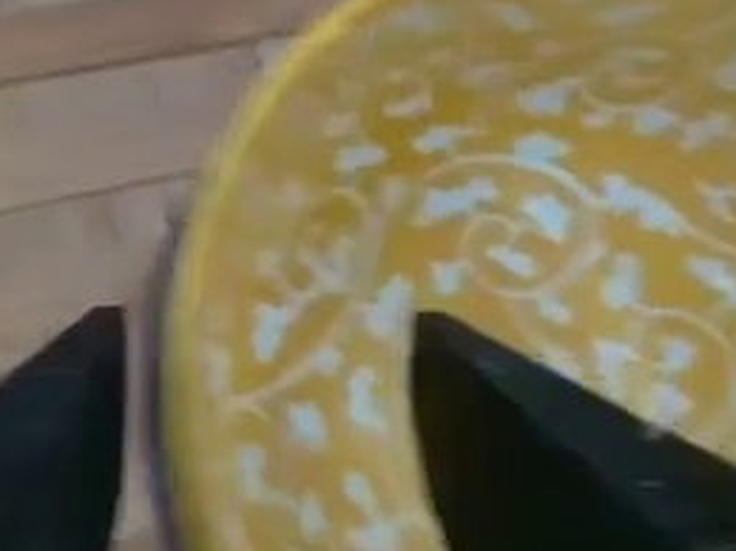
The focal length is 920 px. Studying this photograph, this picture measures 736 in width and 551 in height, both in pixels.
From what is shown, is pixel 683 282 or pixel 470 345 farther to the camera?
pixel 683 282

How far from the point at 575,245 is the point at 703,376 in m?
0.031

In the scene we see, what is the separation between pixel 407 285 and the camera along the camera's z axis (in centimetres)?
15.4

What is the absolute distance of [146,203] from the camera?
0.187m

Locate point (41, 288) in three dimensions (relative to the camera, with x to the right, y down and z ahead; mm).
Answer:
(-65, 3, 175)

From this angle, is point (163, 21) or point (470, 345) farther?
point (163, 21)

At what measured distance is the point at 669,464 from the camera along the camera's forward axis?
76mm

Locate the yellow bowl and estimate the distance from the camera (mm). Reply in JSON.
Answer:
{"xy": [601, 288], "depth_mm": 169}

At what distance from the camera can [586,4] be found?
0.458 ft

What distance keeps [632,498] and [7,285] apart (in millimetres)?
136

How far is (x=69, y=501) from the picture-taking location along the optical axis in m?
0.076

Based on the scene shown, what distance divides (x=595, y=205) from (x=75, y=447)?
11.2 cm

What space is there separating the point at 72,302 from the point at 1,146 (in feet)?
0.115

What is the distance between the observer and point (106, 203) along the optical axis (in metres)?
0.184

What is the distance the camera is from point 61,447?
72 millimetres

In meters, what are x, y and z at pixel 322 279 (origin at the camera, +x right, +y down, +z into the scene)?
(-0.007, 0.001, 0.142)

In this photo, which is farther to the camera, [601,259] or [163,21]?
[163,21]

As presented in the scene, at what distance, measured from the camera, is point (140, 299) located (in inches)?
7.07
